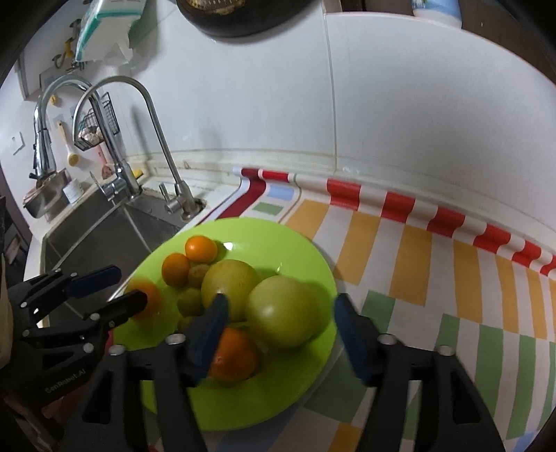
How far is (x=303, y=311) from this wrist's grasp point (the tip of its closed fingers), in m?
0.015

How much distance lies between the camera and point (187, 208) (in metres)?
0.328

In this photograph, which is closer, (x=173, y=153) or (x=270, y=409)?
(x=270, y=409)

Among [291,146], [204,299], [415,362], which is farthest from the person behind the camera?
[291,146]

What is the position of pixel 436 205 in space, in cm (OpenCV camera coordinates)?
(17.7, -3.9, 19.5)

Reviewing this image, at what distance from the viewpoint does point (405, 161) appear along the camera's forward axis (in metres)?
0.207

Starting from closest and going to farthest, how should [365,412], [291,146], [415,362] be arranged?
[415,362], [365,412], [291,146]

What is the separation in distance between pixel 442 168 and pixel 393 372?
23.1 cm

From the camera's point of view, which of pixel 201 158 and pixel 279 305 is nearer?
pixel 279 305

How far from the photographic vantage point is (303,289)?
0.462 feet

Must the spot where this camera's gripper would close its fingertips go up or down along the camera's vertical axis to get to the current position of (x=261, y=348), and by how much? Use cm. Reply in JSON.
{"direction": "down", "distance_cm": 4.5}

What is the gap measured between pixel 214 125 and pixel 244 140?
65 mm

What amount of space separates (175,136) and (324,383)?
48.0cm

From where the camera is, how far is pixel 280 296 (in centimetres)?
13.1

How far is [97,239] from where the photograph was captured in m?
0.361

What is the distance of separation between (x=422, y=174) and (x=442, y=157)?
0.116ft

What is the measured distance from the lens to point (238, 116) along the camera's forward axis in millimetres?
279

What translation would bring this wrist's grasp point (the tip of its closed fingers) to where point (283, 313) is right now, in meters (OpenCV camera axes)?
(0.000, 0.009, -0.004)

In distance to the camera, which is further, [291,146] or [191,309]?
[291,146]

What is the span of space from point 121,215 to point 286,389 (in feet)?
1.704

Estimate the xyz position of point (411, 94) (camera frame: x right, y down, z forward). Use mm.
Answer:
(134, -148, 151)

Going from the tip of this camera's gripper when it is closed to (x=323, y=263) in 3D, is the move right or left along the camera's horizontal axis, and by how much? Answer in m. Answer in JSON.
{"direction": "right", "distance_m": 0.036}

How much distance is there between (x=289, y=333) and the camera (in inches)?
4.89

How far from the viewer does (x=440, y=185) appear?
0.641 feet

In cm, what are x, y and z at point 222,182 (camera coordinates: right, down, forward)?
(-10.7, -10.4, 37.2)

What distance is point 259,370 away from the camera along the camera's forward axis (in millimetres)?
132

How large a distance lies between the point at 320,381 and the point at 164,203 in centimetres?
41.5
